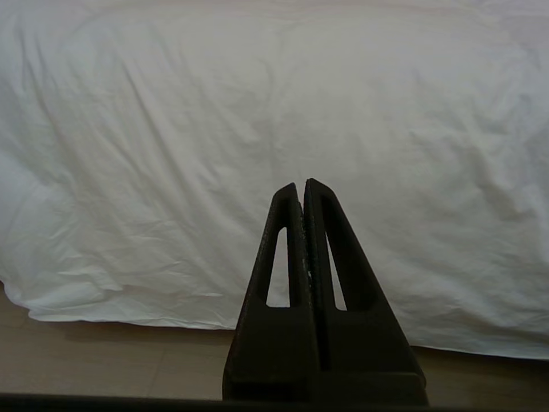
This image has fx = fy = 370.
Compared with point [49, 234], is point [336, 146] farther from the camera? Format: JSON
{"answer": false}

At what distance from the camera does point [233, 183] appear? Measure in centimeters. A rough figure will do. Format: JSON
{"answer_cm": 49}

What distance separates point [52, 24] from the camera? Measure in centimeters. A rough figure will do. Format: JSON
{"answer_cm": 51}

